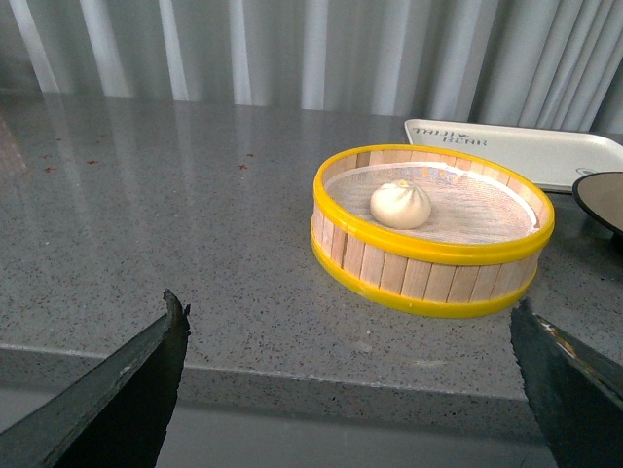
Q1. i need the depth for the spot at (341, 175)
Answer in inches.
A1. 16.8 in

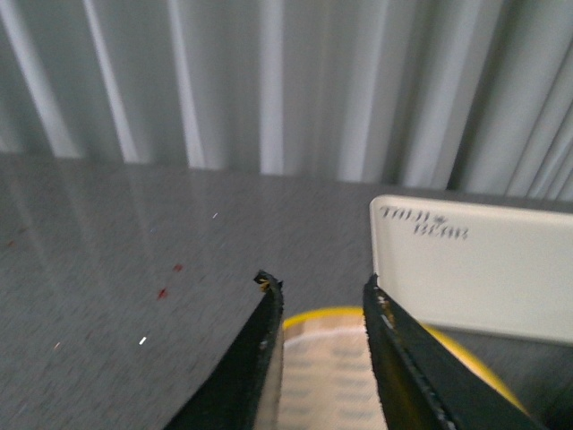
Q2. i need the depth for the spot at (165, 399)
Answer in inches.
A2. 12.2 in

